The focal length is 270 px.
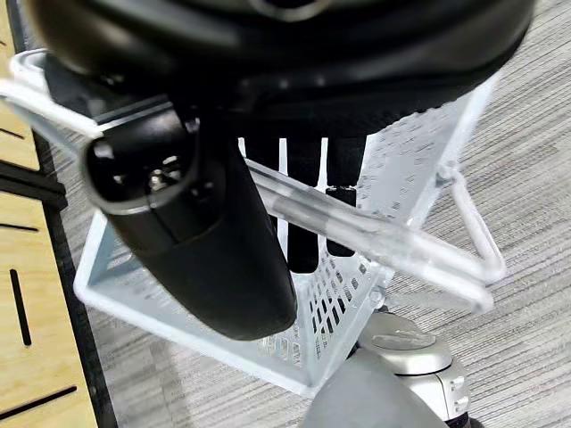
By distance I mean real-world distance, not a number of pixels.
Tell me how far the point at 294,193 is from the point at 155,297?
0.804 ft

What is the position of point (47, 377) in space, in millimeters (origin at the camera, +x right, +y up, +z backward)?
(-534, -350, -603)

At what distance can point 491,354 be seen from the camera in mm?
513

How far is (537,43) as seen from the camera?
58.3 centimetres

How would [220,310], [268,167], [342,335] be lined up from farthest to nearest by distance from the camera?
[342,335] > [268,167] > [220,310]

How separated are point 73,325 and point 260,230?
923 millimetres

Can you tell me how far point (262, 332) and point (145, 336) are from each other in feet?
2.55

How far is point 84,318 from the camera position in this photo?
774 millimetres

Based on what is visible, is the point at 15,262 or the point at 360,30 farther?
the point at 15,262

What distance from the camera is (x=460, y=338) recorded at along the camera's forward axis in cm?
53.1

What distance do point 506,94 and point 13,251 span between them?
122.9 cm

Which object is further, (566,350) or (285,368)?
(566,350)

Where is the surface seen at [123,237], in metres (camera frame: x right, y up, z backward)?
(-0.037, -0.003, -0.061)

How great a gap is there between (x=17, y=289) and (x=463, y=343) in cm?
100.2

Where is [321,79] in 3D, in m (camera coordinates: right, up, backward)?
(0.007, 0.026, -0.050)

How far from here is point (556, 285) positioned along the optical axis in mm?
505

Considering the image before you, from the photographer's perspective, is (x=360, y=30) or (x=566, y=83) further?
(x=566, y=83)

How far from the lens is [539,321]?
19.75 inches

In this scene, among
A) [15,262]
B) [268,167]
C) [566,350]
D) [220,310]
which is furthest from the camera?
[15,262]

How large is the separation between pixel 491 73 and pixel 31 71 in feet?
0.52

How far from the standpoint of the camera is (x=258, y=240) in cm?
7.4

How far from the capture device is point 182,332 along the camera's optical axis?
28.3 centimetres

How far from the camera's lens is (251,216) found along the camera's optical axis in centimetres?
7.0
